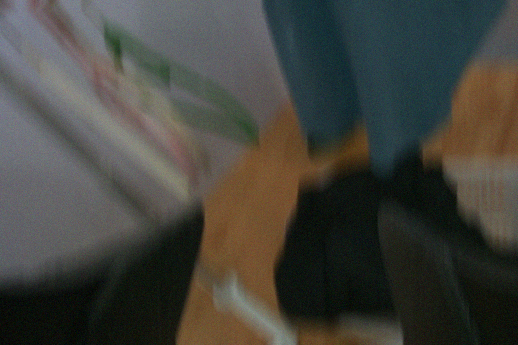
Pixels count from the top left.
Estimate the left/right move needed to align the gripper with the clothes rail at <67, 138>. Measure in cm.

Best guess: 26.7cm to the left.

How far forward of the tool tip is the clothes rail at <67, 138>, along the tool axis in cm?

About 18.4cm along the axis.

